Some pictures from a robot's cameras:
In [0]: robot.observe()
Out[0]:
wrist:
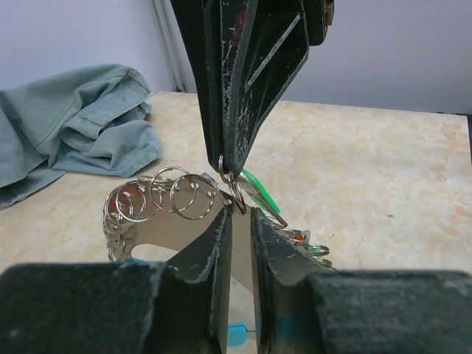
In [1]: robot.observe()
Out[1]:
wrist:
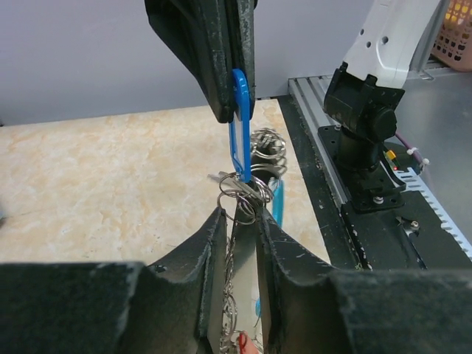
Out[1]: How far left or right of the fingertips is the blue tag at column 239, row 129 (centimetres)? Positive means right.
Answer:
-0.1
